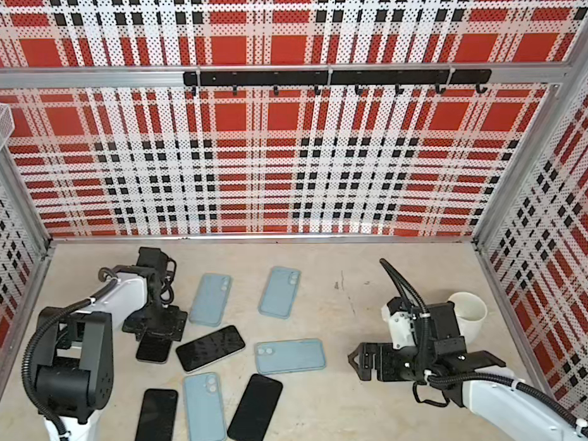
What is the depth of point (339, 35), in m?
0.871
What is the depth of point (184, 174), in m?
1.137
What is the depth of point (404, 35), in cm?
87.2
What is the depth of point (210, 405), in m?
0.944
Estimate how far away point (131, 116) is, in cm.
100.2
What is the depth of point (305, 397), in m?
0.960
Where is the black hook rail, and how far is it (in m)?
(442, 78), 0.896 m
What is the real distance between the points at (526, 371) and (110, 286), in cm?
89.5
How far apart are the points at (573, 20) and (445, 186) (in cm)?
40.5
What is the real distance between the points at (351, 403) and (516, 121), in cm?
70.8
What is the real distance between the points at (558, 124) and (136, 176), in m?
0.942
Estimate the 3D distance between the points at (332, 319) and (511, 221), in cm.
52.1
